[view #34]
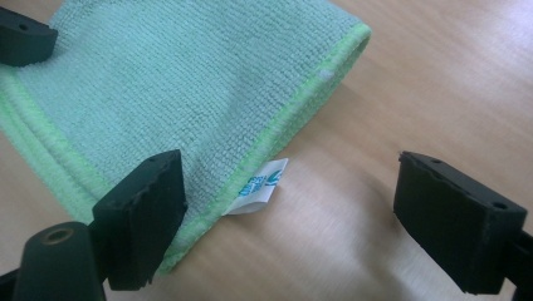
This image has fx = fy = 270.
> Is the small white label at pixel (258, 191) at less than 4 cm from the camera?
no
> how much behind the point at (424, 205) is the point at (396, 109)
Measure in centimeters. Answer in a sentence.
The extra depth of the point at (396, 109) over the point at (424, 205) is 4.7 cm.
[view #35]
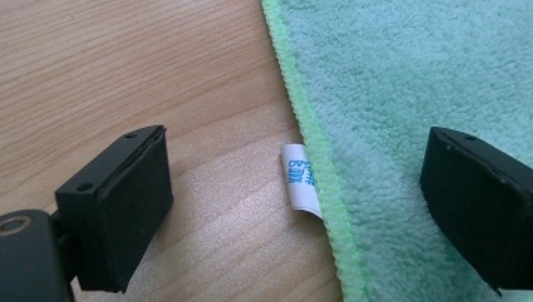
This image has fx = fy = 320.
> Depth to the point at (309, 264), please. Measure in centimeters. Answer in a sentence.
From where the picture was taken, the point at (309, 264) is about 9.4 cm away.
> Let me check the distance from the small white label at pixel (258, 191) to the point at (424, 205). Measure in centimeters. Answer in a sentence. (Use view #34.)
The actual distance between the small white label at pixel (258, 191) and the point at (424, 205) is close to 4.9 cm.
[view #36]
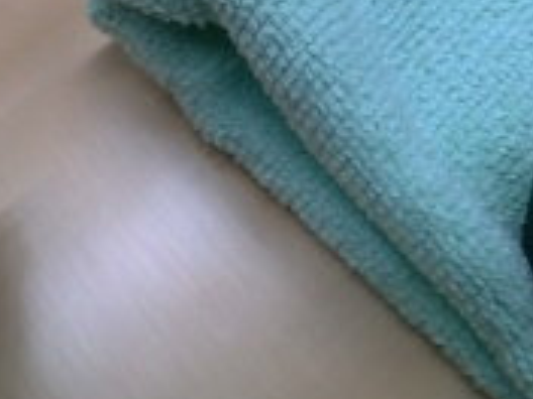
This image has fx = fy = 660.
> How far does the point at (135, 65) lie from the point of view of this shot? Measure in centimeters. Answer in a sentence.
The camera is separated from the point at (135, 65) by 12.8 cm.
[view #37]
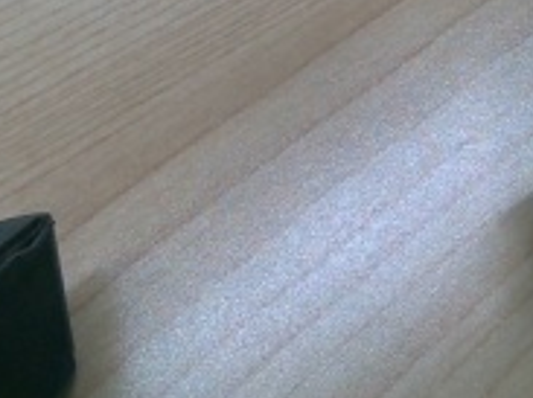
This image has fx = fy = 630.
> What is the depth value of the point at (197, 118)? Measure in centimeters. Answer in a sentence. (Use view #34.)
Measured from the camera, the point at (197, 118) is 10.0 cm away.
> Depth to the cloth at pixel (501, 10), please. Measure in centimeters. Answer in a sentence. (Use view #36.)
From where the picture was taken, the cloth at pixel (501, 10) is about 11.3 cm away.
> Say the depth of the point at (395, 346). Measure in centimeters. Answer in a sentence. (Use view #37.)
The camera is separated from the point at (395, 346) by 9.4 cm.
